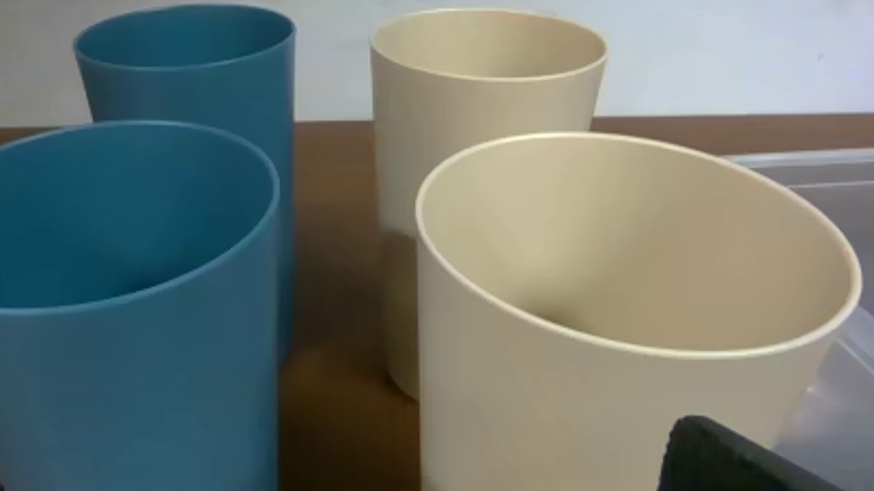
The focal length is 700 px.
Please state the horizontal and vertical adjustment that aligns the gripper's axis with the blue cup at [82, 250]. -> 7.5 cm to the left; 3.1 cm down
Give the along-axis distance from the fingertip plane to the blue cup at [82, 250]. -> approx. 11.1 cm
